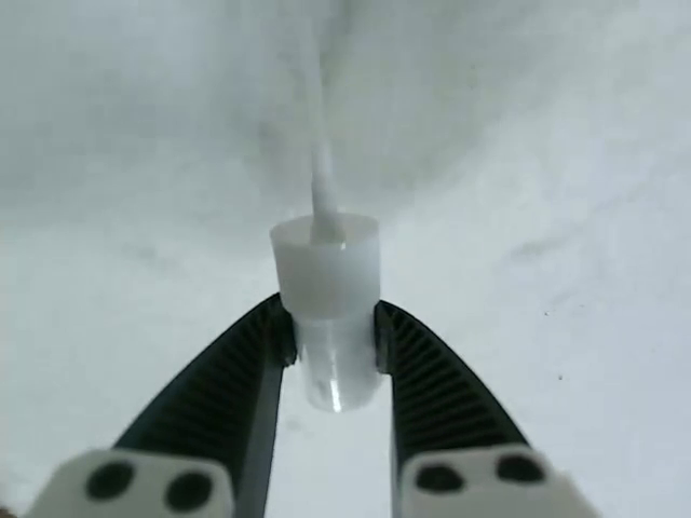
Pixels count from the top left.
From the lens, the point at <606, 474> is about 20.7 cm away.
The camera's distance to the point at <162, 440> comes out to 8.4 cm.
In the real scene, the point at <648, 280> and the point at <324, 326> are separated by 11.0 cm, point to point.
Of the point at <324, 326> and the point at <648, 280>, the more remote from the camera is the point at <648, 280>.
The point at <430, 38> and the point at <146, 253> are 10.2 cm apart.
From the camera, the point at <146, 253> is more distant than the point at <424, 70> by 2.3 cm.
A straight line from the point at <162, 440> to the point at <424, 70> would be 10.4 cm long.
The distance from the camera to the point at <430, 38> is 12.3 cm.
